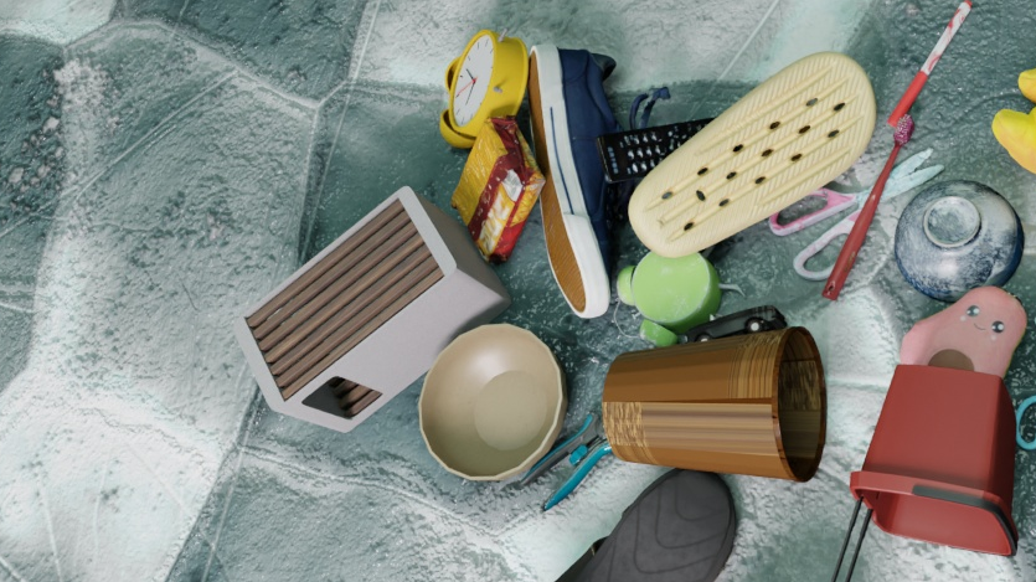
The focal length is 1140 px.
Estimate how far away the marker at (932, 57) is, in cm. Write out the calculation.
Edge pixels: (970, 0), (891, 126)
Physical span across the view ≈ 14.1 cm
Apparent span = sqrt((970 - 891)^2 + (126 - 0)^2) = 149 px
Depth = focal length * physical span / apparent span = 1140 * 14.1 / 149 = 107.9 cm
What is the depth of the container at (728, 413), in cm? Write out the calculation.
Edge pixels: (601, 408), (827, 408)
Physical span across the view ≈ 19.8 cm
Apparent span = 827 - 601 = 226 px
Depth = focal length * physical span / apparent span = 1140 * 19.8 / 226 = 99.9 cm
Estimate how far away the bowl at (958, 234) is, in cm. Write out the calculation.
Edge pixels: (893, 242), (1024, 242)
Physical span across the view ≈ 11.5 cm
Apparent span = 1024 - 893 = 131 px
Depth = focal length * physical span / apparent span = 1140 * 11.5 / 131 = 100.1 cm
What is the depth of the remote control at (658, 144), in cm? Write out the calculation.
Edge pixels: (597, 140), (710, 121)
Physical span across the view ≈ 11.0 cm
Apparent span = sqrt((710 - 597)^2 + (140 - 121)^2) = 115 px
Depth = focal length * physical span / apparent span = 1140 * 11.0 / 115 = 109.0 cm
